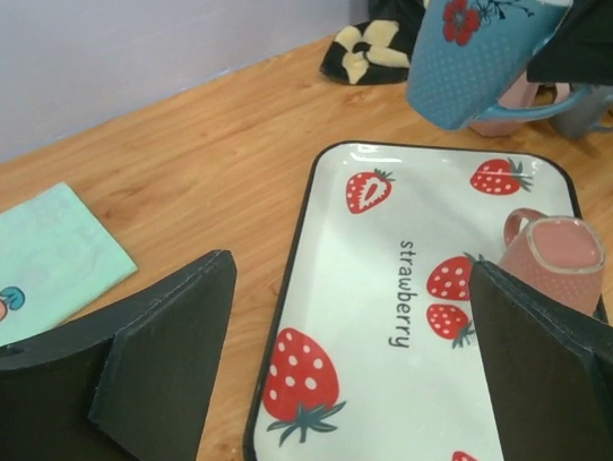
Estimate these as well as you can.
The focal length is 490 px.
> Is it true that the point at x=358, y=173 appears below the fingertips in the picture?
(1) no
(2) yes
1
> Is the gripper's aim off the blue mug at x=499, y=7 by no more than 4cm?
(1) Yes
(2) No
2
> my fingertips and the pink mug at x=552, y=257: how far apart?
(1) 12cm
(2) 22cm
2
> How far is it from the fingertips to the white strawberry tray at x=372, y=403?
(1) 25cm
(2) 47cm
1
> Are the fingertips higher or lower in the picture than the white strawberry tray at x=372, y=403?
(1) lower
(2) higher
2
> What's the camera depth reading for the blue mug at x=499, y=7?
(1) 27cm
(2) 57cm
1
